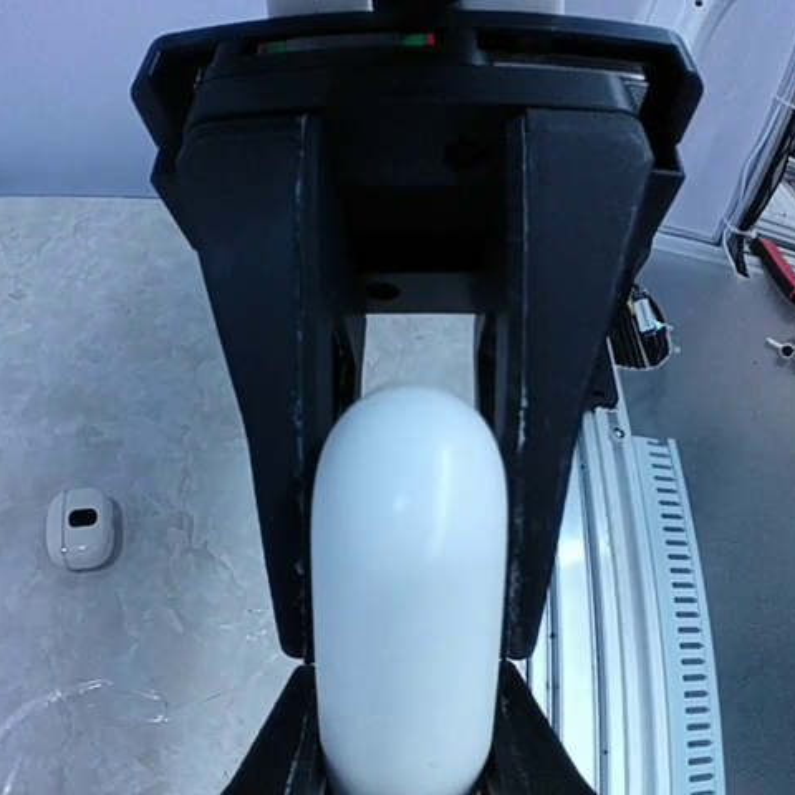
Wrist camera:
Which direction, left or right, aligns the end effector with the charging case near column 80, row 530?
left
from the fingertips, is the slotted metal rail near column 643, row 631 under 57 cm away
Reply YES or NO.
YES
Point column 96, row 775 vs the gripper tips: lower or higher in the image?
lower
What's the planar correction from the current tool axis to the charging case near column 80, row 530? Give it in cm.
19.1 left, 12.4 down
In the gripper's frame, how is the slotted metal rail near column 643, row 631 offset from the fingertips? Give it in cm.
15.6 right, 18.7 down, 16.5 forward
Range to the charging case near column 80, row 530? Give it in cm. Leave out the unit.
31.5
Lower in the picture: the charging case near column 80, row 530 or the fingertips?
the fingertips
